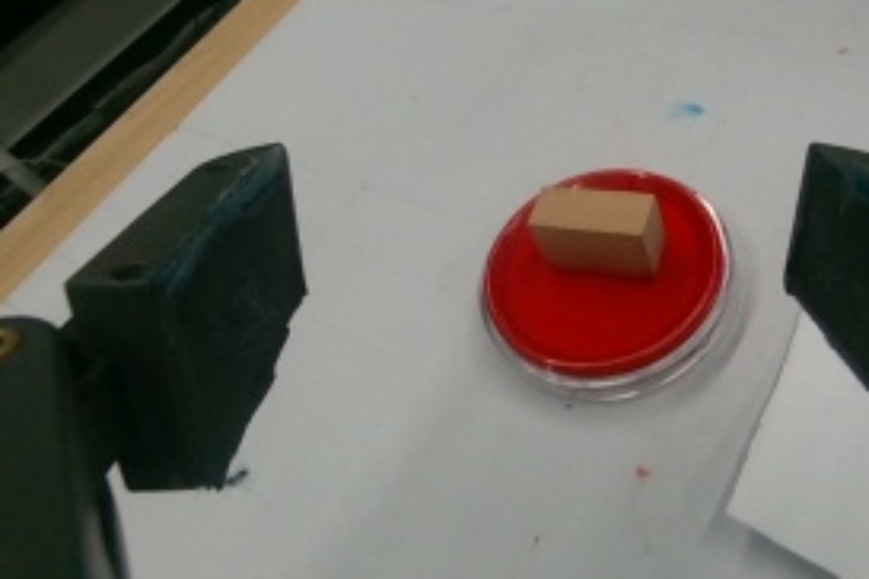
How far away from the viewer does the small wooden stamp block sit? Roughly is fine.
Answer: approx. 19 cm
The length of the small wooden stamp block is what? Roughly is fine.
Answer: approx. 4 cm
